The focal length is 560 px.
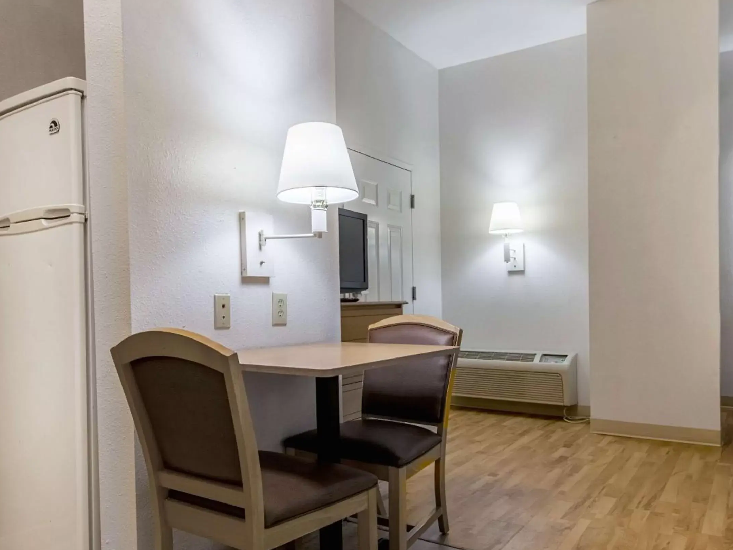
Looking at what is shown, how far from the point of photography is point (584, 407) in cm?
457

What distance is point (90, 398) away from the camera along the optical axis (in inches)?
68.2

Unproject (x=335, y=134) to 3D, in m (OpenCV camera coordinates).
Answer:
(-0.11, -0.50, 2.01)

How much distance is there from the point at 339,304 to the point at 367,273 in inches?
44.2

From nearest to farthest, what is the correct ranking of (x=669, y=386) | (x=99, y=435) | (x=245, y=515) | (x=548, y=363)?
1. (x=245, y=515)
2. (x=99, y=435)
3. (x=669, y=386)
4. (x=548, y=363)

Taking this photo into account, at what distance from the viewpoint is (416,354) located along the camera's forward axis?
5.81 feet

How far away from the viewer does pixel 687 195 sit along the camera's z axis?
12.4 ft

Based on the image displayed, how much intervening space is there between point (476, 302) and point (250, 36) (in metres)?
3.59

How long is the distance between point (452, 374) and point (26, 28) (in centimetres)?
219

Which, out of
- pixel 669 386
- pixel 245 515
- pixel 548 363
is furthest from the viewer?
pixel 548 363

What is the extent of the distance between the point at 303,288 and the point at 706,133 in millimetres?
3015

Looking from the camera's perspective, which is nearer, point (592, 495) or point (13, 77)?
point (13, 77)

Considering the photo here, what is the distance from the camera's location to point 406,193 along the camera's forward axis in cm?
490

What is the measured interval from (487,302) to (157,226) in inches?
151

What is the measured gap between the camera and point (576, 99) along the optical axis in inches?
188

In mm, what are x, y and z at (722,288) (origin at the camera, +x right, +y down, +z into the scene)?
(3061, 124, 4908)

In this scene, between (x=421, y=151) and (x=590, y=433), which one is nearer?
(x=590, y=433)

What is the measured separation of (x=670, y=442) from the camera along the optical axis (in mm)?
3749

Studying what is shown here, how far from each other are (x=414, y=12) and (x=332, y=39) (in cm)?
198

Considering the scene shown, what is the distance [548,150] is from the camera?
16.1ft

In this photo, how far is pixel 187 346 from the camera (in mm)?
1250

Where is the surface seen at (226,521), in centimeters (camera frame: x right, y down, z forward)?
(-33, 59, 131)

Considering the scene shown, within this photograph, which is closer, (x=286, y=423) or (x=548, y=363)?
(x=286, y=423)
